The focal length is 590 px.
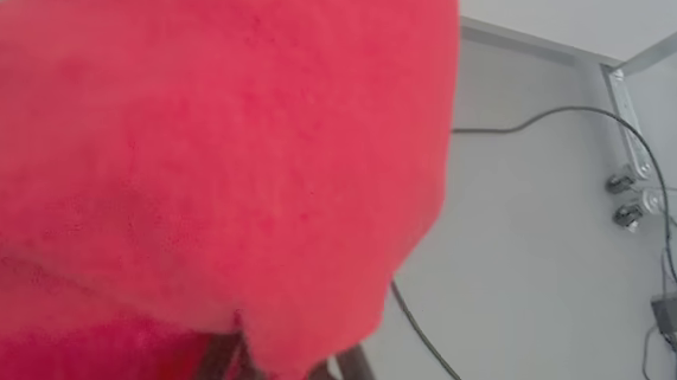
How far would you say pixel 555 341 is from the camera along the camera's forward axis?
775 mm

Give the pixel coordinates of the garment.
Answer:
(46, 172)

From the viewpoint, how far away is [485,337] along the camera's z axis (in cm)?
71.9

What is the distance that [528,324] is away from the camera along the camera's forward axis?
29.96 inches

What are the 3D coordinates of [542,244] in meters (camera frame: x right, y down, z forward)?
(0.271, 0.075, 0.818)

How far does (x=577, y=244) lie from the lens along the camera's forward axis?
0.855 meters

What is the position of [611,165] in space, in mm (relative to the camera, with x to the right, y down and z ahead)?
(418, -37, 955)

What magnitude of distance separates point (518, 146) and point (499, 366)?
31.5 cm

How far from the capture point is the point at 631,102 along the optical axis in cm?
98.3

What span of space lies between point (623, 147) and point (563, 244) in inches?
8.95

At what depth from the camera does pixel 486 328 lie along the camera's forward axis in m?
0.725

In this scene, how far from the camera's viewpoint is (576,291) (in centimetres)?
82.4

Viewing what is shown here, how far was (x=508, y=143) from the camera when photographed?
0.851 metres
